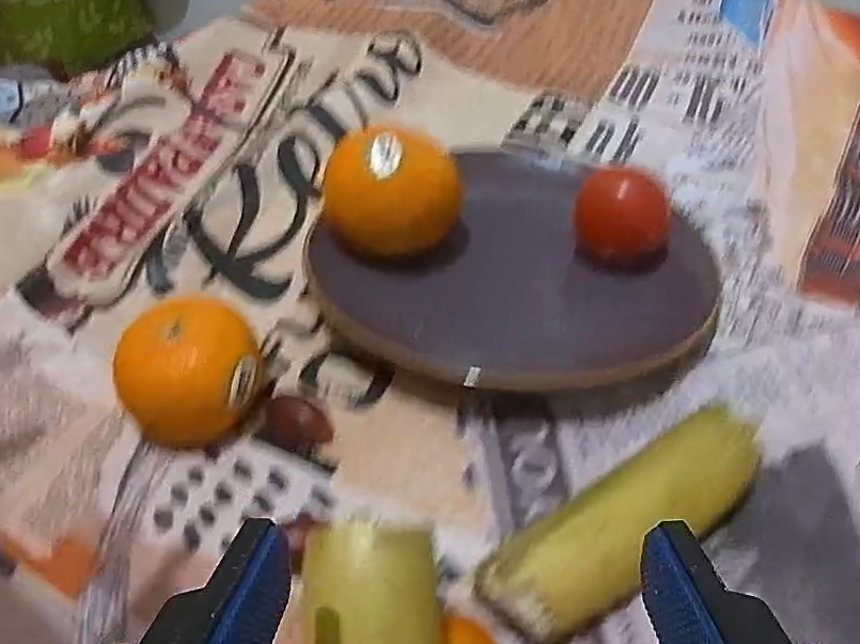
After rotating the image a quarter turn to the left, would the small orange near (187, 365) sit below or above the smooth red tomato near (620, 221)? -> below
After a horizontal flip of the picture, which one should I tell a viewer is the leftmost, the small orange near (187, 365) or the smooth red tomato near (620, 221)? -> the smooth red tomato
